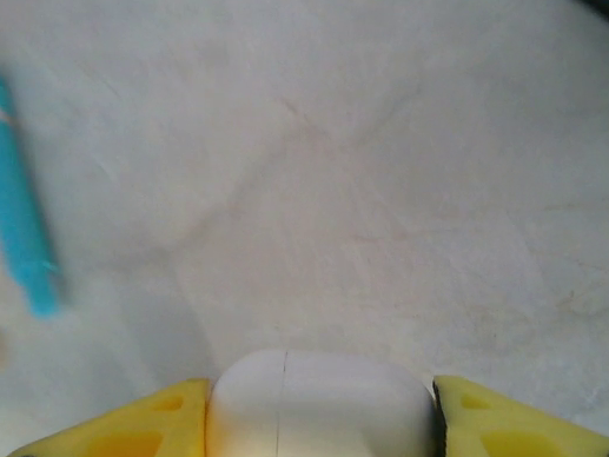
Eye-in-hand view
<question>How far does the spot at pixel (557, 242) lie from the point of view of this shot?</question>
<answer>around 17.3 centimeters</answer>
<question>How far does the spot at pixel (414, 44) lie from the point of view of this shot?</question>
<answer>around 20.2 centimeters</answer>
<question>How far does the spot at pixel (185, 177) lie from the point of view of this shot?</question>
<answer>around 28.4 centimeters</answer>
